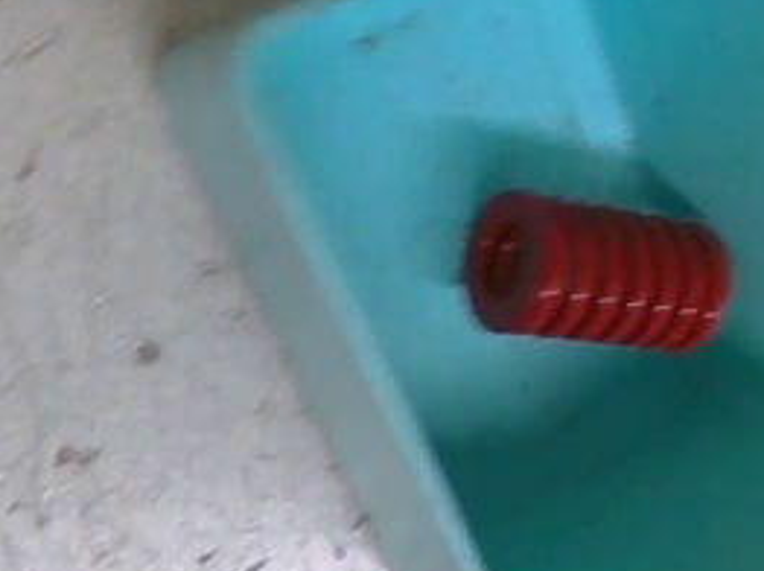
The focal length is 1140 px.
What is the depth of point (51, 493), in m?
0.21
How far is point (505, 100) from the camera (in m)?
0.24
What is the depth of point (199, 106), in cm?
18.2
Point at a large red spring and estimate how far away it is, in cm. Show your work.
Location: (575, 272)
Edge pixels: (467, 257), (731, 287)
Size in the image = √((731 − 467)² + (287 − 257)²) = 266 px
Actual size ≈ 5.6 cm
Depth = focal length × actual size ÷ size in the image = 1140 × 5.6 ÷ 266 = 24.0 cm
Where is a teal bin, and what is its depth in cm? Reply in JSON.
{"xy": [610, 520], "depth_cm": 25.4}
